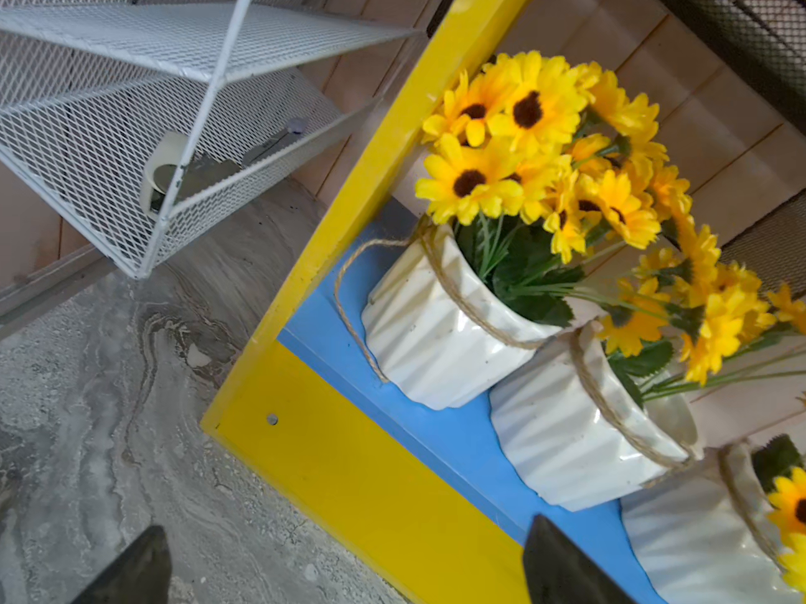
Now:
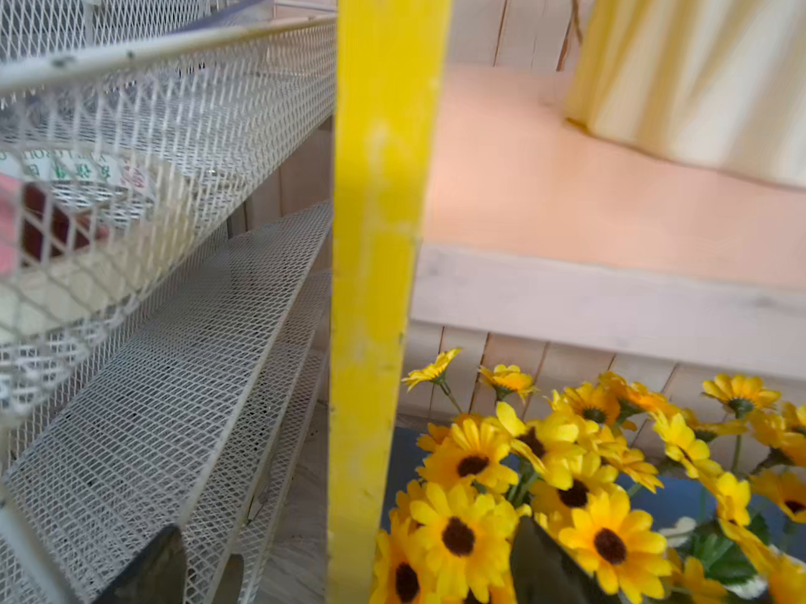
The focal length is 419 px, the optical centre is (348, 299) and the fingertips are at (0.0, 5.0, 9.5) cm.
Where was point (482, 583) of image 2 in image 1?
[529, 151]
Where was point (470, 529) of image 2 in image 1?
[542, 108]
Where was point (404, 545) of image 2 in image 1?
[491, 91]
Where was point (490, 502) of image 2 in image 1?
[570, 85]
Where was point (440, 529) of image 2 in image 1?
[517, 98]
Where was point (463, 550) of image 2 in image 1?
[527, 123]
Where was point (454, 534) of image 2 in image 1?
[526, 107]
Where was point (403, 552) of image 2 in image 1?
[486, 95]
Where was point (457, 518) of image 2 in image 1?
[537, 93]
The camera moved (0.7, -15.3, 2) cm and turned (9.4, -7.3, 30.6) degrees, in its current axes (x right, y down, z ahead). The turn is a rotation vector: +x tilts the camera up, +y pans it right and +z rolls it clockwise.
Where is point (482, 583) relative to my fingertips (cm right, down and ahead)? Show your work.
Match in image 1: (529, 151)
Lens distortion: small
Without the rotation = (529, 151) rotated by (-9.4, 7.3, -30.6) degrees = (496, 133)
Parallax in y = 133 - 583 = -450 px
Pixels from centre = 133 - 299 = -166 px
Depth = (focal length * move down - pixels from centre * move ahead) / parallax = (419 * (-15.3) - (-166) * 2) / (-450) = (-6410.7 - (-332)) / (-450) = -6078.7 / (-450) = 13.5 cm
Right of the camera ≈ 4.3 cm
Down from the camera ≈ 8.6 cm
From the fingertips = (right, down, depth) - fingertips = (4.3, 8.6, 13.5) - (0.0, 5.0, 9.5) = (4.3, 3.6, 4.0) cm
Would the fingertips close on that exact spot? no
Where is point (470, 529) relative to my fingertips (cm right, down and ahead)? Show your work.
Match in image 1: (542, 108)
Lens distortion: small
Without the rotation = (542, 108) rotated by (-9.4, 7.3, -30.6) degrees = (483, 94)
Parallax in y = 94 - 529 = -435 px
Pixels from centre = 94 - 299 = -205 px
Depth = (focal length * move down - pixels from centre * move ahead) / parallax = (419 * (-15.3) - (-205) * 2) / (-435) = (-6410.7 - (-410)) / (-435) = -6000.7 / (-435) = 13.8 cm
Right of the camera ≈ 4.0 cm
Down from the camera ≈ 7.1 cm
From the fingertips = (right, down, depth) - fingertips = (4.0, 7.1, 13.8) - (0.0, 5.0, 9.5) = (4.0, 2.1, 4.3) cm
Would the fingertips close on that exact spot? no
